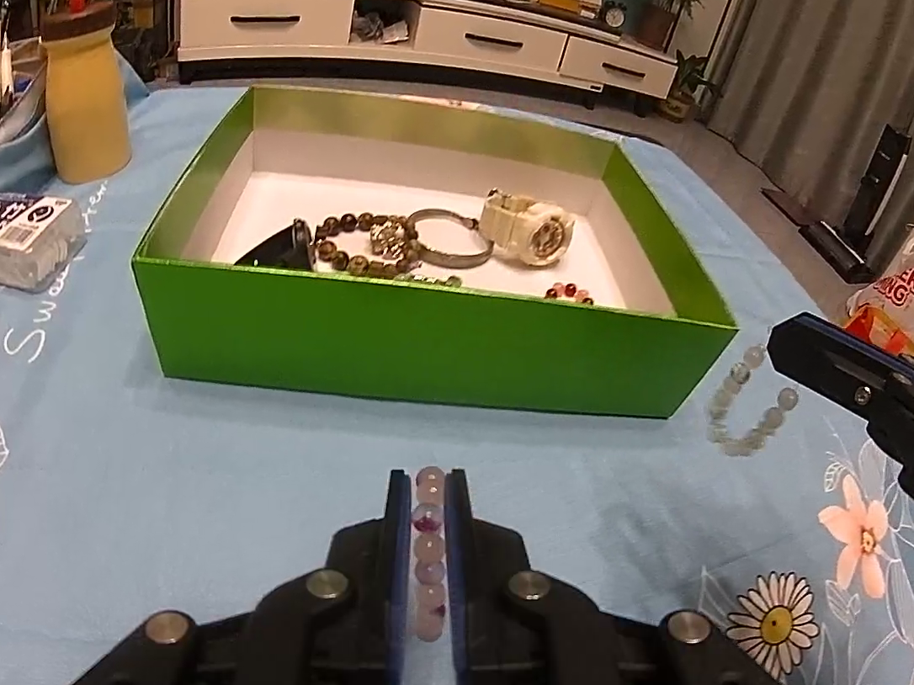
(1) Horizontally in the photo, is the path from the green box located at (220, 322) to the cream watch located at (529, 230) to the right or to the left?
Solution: right
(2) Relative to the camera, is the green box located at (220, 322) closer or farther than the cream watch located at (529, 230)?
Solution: closer
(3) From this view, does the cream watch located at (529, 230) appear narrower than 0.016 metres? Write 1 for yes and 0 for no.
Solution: 0
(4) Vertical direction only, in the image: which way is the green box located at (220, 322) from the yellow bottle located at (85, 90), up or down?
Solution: down
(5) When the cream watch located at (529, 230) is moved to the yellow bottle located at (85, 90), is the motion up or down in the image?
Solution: up
